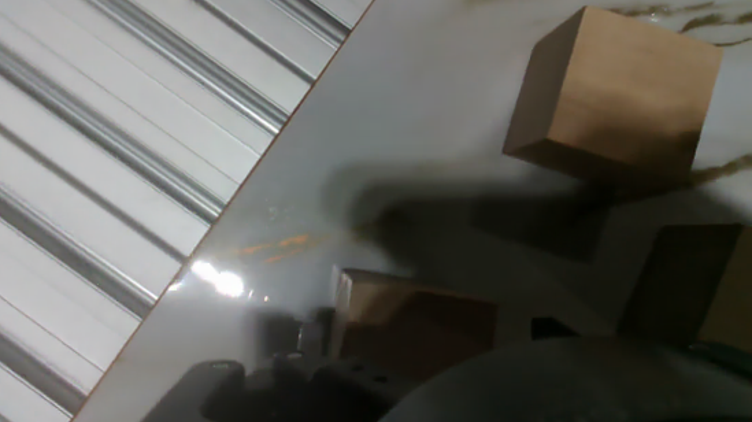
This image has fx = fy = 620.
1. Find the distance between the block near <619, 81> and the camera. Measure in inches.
8.3 inches.
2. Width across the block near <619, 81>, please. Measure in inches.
2.6 inches.
